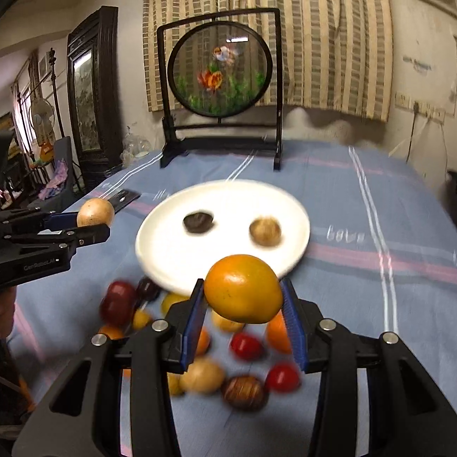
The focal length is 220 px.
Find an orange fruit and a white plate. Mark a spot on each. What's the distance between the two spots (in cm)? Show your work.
Orange fruit: pixel (243, 289), depth ≈ 9.6 cm
White plate: pixel (172, 256), depth ≈ 30.1 cm
Offset across the image ≈ 10.5 cm
Depth offset = 30.1 - 9.6 = 20.5 cm
Distance = √(offset across the image² + depth offset²) = √(10.5² + 20.5²) = 23.0 cm
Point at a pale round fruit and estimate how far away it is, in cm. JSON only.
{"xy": [96, 211], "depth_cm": 17.4}
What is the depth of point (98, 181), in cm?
153.1
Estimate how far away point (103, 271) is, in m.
0.283
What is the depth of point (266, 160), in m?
0.588
